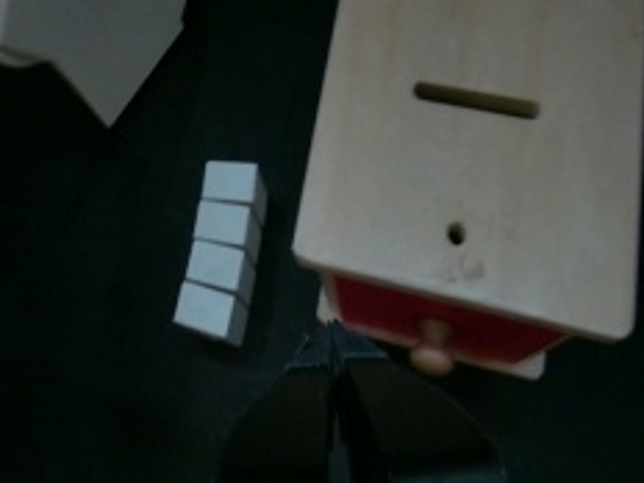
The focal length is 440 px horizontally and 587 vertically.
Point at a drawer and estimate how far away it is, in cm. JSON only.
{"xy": [481, 137], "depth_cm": 20.6}
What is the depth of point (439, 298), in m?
0.20
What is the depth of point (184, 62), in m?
0.37
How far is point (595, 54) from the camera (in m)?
0.21
